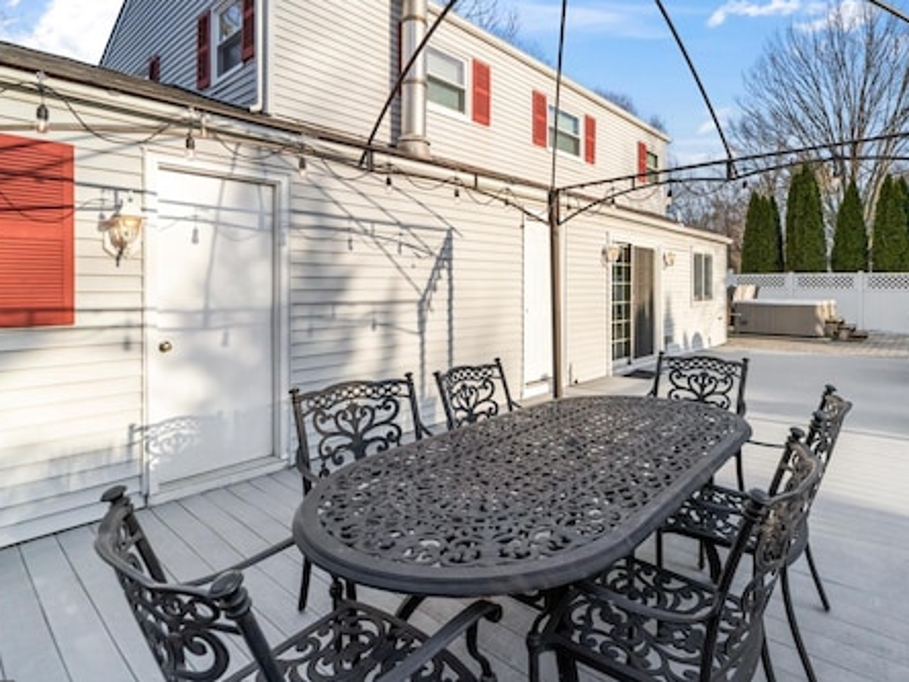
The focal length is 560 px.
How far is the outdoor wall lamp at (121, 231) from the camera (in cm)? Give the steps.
Opposite edges: (141, 213), (106, 252)
Real size ≈ 31.8 cm
Size in pixels = √((141 - 106)² + (252 - 213)²) = 52 px
Distance = focal length × real size / size in pixels = 560 × 31.8 / 52 = 342.5 cm
